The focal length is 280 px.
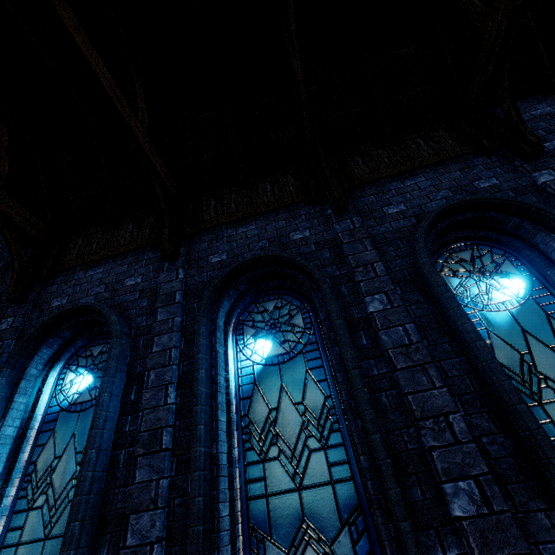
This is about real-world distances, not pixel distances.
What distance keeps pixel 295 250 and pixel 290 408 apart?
228 centimetres

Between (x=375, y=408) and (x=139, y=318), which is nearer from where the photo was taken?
(x=375, y=408)

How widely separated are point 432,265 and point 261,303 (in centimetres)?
245

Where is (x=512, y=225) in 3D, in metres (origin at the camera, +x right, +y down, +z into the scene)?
(3.21, -0.72, 3.80)

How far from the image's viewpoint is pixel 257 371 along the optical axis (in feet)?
12.4

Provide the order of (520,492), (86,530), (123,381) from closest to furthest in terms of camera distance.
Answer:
(520,492), (86,530), (123,381)

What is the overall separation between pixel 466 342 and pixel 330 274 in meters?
1.78

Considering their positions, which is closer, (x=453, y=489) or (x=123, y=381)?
(x=453, y=489)

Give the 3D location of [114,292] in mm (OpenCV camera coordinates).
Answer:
(-2795, 261, 4770)

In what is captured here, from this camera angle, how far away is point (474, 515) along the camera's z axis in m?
2.21

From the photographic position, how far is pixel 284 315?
13.8ft

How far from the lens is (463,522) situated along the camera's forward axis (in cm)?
220

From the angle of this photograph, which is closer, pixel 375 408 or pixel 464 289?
pixel 375 408

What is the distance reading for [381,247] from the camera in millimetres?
4055

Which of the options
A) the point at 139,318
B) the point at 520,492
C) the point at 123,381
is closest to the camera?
the point at 520,492

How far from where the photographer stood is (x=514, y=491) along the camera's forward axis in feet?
7.51

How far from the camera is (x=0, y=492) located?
351 centimetres

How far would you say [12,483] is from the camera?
3572mm

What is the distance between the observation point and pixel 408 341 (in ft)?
10.2

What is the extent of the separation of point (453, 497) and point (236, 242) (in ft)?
13.5

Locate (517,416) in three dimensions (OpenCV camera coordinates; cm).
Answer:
(206, 120, 238)

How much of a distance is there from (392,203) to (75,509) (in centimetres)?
549

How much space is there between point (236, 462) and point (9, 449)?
3115mm
